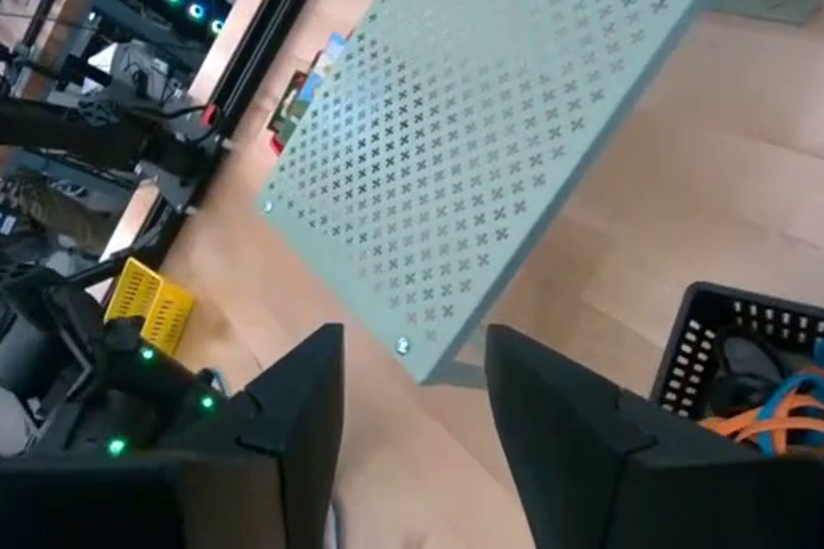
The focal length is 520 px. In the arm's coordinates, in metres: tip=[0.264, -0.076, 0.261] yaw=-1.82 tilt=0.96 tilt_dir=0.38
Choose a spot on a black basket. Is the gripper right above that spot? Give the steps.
Black basket: pixel (792, 324)
Where the gripper would land: (686, 419)
Offset right in the picture ≈ 0.061 m
Offset up in the picture ≈ 0.042 m
Picture right, in the arm's axes = (cos(yaw), sin(yaw)) = (cos(-1.82), sin(-1.82)) = (-0.247, -0.969)
Picture up, in the arm's axes = (-sin(yaw), cos(yaw)) = (0.969, -0.247)
Move = offset right × picture right + offset up × picture up = 0.061 × (-0.247, -0.969) + 0.042 × (0.969, -0.247) = (0.026, -0.069) m
Target = tip + move = (0.264, -0.076) + (0.026, -0.069) = (0.290, -0.145) m
Distance to move = √(0.026² + (-0.069)²) = 0.074 m
Lined up (within 0.02 m)? 0.074 ≥ 0.02, so no
